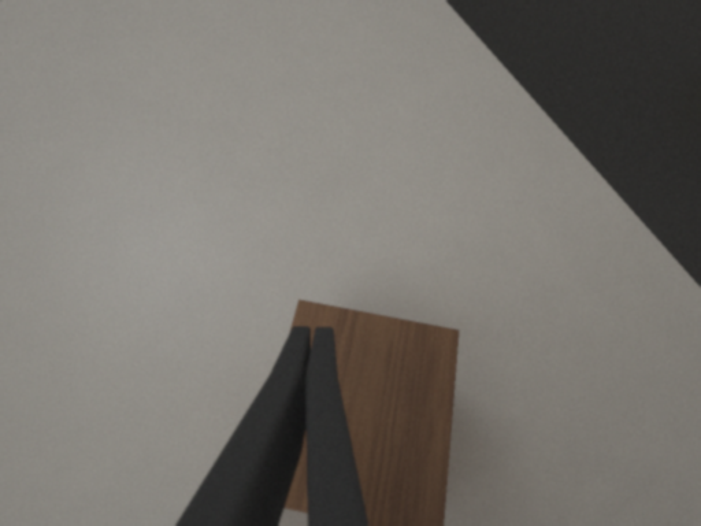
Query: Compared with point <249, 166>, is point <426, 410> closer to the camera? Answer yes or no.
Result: yes
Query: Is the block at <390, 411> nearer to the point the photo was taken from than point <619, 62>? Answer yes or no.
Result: yes
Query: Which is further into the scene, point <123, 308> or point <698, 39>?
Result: point <698, 39>
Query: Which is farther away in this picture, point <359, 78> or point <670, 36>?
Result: point <670, 36>
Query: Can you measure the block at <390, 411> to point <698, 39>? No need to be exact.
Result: 1.82 m
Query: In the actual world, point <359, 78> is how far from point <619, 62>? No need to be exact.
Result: 1.40 m
